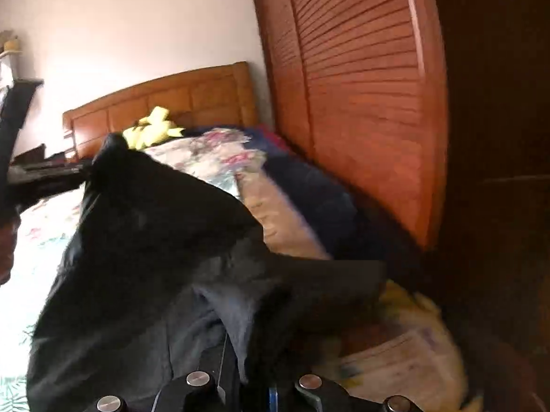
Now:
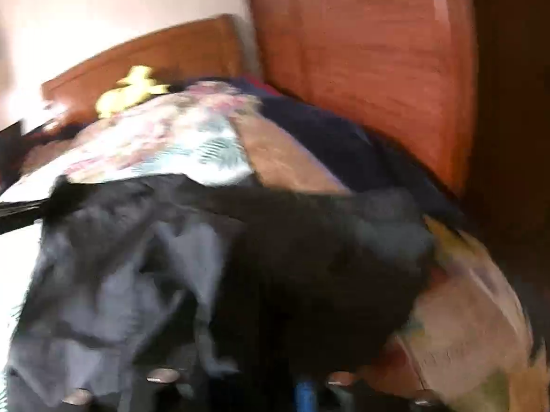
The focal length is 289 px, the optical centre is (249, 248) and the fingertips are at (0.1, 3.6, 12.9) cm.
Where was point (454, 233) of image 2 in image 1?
[411, 297]
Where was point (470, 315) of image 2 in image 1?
[402, 369]
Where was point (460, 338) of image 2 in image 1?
[387, 386]
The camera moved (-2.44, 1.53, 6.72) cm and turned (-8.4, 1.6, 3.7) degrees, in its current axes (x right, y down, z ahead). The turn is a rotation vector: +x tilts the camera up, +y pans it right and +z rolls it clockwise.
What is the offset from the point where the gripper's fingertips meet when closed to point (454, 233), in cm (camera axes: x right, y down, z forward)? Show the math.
Match in image 1: (411, 297)
Lens distortion: too large to triangulate
Depth ~ 22.4 cm
Right of the camera ~ 19.5 cm
Down from the camera ~ -1.4 cm
From the fingertips = (right, down, depth) - fingertips = (19.5, -1.4, 22.4) - (0.1, 3.6, 12.9) = (19.4, -5.0, 9.5) cm
Between the fingers? no
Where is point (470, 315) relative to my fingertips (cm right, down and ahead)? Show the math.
Match in image 1: (402, 369)
Lens distortion: too large to triangulate
Depth ~ 15.4 cm
Right of the camera ~ 15.4 cm
Down from the camera ~ 4.7 cm
From the fingertips = (right, down, depth) - fingertips = (15.4, 4.7, 15.4) - (0.1, 3.6, 12.9) = (15.3, 1.1, 2.5) cm
Between the fingers? no
